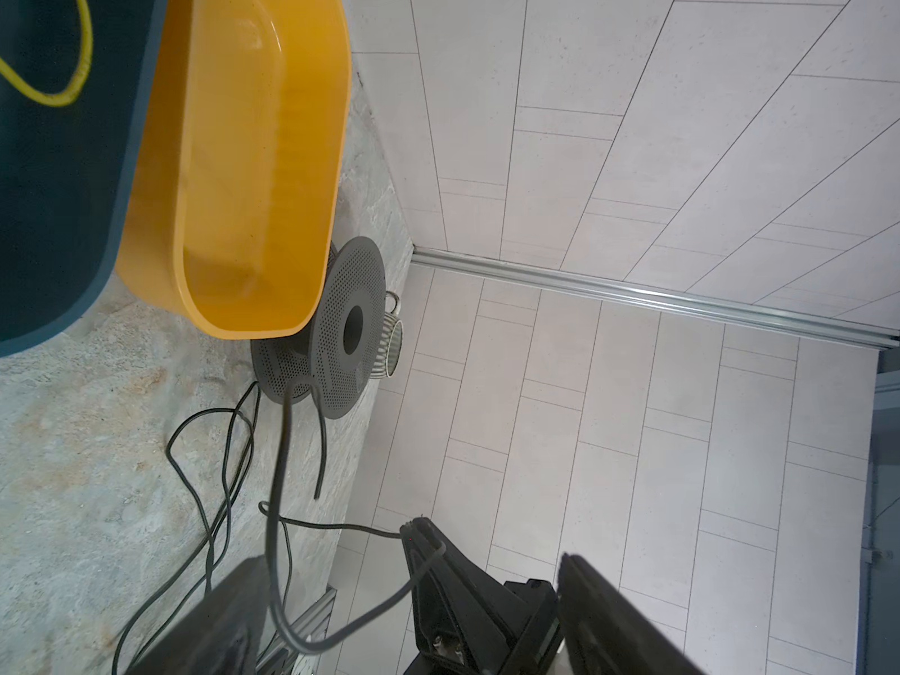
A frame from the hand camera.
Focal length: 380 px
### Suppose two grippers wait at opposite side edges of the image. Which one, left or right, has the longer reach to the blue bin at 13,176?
right

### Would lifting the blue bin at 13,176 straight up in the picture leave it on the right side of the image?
no

